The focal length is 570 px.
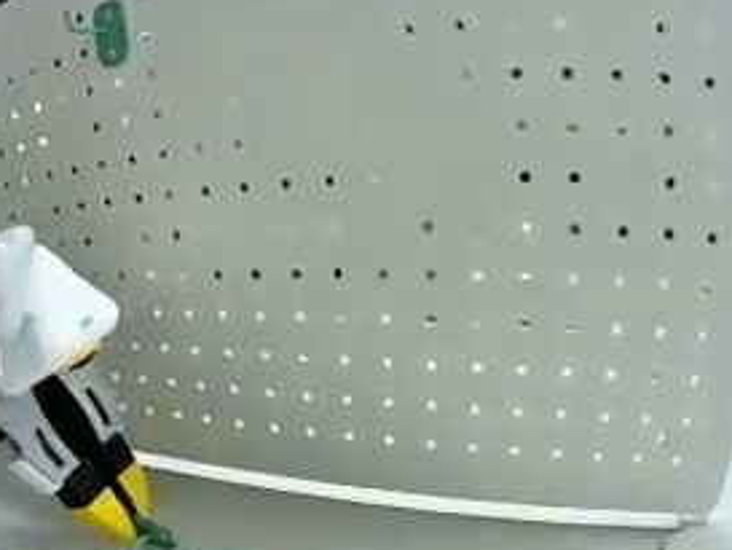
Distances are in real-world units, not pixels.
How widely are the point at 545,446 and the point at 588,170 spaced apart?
156 mm

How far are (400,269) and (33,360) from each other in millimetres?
196

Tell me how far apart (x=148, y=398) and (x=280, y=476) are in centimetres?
11.2

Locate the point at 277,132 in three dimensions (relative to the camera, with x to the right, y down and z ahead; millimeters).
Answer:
(-46, -79, 306)

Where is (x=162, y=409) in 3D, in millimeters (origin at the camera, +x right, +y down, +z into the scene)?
(-146, 96, 382)

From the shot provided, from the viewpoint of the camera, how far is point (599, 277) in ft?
0.925

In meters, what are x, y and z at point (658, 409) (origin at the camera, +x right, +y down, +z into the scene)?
(0.172, 0.069, 0.289)

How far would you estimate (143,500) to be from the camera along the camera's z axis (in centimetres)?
31.9

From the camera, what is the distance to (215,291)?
0.344 meters

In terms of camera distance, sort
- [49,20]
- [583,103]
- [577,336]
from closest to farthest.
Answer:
[583,103]
[577,336]
[49,20]

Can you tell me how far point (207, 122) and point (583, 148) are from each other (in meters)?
0.207

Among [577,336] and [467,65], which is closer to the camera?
[467,65]

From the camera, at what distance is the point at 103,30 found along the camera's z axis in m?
0.313

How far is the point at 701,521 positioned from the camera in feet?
0.981

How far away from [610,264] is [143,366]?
31.0 cm

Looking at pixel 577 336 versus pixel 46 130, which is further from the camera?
pixel 46 130

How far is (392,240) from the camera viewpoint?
0.307 meters

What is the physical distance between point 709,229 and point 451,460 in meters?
0.202

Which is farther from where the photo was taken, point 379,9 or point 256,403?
point 256,403

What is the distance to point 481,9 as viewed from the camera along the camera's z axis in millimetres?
262

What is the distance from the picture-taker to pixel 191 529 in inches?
12.79

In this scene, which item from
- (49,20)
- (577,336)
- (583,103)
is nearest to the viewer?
(583,103)

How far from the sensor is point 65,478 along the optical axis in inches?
10.77
